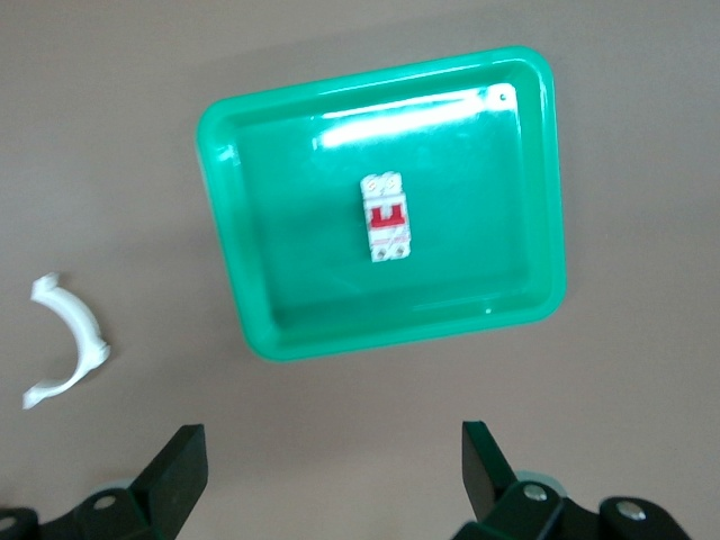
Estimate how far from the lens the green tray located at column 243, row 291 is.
Approximately 44.3 cm.
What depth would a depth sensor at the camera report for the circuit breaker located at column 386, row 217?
Approximately 38.2 cm.
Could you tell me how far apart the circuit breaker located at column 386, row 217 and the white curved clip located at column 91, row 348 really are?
Approximately 34.8 cm.
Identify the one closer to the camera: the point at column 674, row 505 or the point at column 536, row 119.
The point at column 536, row 119.
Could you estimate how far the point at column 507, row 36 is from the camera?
Approximately 40.5 cm.
